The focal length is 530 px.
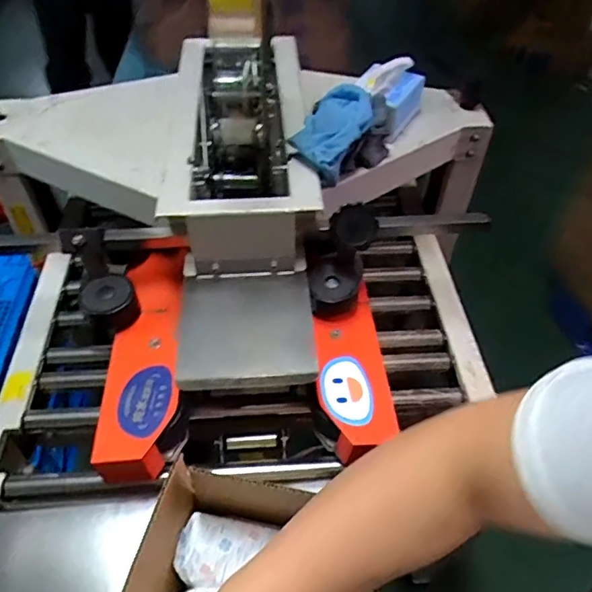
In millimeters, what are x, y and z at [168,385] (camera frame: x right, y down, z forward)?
(-160, 112, 669)

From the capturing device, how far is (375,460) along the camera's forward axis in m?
0.354

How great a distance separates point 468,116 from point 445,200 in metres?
0.214

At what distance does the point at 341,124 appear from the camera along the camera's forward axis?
26.66 inches

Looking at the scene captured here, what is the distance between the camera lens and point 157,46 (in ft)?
6.198

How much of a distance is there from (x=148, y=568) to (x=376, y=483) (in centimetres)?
21.4

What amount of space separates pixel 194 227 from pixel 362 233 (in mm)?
233

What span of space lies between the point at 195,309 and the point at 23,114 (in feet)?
1.482

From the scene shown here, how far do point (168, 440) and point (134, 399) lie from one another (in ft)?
0.239

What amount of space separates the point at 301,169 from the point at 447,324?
1.155 ft

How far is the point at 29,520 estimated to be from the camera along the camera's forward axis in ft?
2.074

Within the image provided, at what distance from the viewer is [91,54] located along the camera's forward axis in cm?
186.2

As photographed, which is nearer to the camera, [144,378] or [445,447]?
[445,447]

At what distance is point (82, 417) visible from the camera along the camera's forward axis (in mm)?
728

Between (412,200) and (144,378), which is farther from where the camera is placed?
(412,200)

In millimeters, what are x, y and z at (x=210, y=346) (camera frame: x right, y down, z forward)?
(-110, 65, 688)

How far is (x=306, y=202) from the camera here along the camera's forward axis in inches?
26.43

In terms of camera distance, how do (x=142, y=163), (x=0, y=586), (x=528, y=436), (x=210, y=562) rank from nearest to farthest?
(x=528, y=436) → (x=210, y=562) → (x=0, y=586) → (x=142, y=163)

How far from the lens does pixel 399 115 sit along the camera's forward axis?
80.5 centimetres

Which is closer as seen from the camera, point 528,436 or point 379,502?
point 528,436

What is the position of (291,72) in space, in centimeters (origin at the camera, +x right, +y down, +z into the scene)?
(-0.7, -36.8, 87.7)

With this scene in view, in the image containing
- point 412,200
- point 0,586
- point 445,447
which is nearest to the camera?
point 445,447

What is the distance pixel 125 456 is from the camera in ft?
2.009
